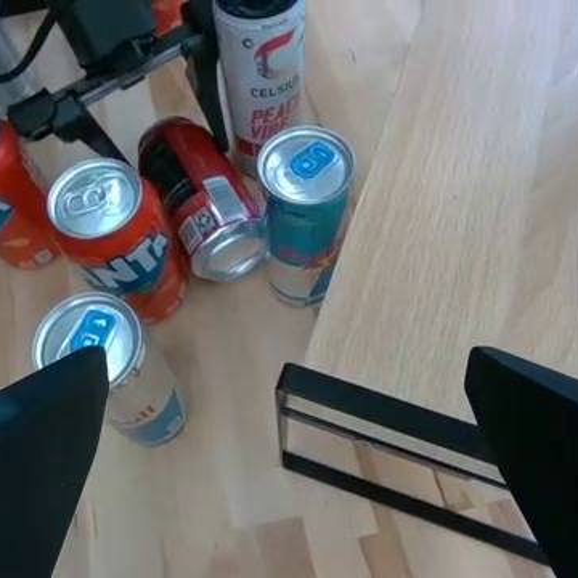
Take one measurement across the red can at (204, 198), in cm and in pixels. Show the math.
True size: about 12.9 cm
Opposite edges: (163, 120), (244, 274)
Apparent size = sqrt((244 - 163)^2 + (274 - 120)^2) = 174 px
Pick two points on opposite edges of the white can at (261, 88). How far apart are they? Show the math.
True size: about 5.2 cm
Opposite edges: (225, 88), (301, 88)
Apparent size = 301 - 225 = 76 px
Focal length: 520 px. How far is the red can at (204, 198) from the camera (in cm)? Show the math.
Distance from the camera = focal length * true size / apparent size = 520 * 12.9 / 174 = 38.6 cm
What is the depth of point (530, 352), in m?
0.213
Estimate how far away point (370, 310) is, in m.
0.226
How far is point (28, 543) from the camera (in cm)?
7.5
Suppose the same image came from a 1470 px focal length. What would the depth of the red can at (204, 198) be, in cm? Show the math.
Distance from the camera = focal length * true size / apparent size = 1470 * 12.9 / 174 = 109.0 cm
